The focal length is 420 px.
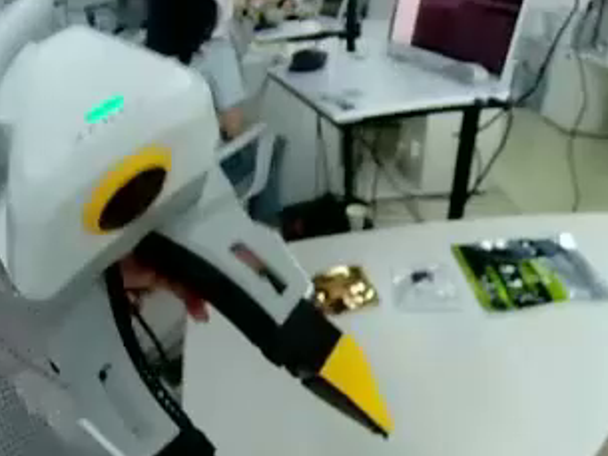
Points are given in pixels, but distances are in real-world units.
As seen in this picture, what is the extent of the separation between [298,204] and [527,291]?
143.7 centimetres

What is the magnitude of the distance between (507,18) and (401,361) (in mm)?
475

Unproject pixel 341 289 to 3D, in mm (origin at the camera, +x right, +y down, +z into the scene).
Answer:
(37, 60, 405)

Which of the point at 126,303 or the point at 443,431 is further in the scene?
the point at 443,431

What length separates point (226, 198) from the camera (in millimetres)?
164

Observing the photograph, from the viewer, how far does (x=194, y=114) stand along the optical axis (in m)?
0.103

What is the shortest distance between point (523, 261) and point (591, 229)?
15.7 centimetres

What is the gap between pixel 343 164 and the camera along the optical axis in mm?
1671

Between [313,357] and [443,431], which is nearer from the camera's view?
[313,357]

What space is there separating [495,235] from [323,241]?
0.202m

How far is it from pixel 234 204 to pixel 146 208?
5.3cm

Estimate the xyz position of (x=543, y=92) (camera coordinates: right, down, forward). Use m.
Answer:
(1.967, -1.327, 3.202)

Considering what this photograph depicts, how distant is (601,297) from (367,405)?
33.9cm

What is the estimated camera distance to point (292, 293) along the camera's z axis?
0.163m

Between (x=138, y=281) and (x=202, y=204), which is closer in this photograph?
(x=202, y=204)

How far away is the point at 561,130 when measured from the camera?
3094 mm

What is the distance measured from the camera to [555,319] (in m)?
0.338

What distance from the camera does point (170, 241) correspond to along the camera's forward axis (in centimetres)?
15.2

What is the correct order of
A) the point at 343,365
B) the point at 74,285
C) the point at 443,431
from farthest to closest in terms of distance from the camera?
the point at 443,431 → the point at 343,365 → the point at 74,285

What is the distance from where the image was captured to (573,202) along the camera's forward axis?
2.050 m

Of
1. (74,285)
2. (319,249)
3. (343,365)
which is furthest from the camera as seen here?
(319,249)

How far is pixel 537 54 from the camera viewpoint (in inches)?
126.34

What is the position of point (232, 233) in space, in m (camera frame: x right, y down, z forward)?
(-0.028, 0.001, 0.162)
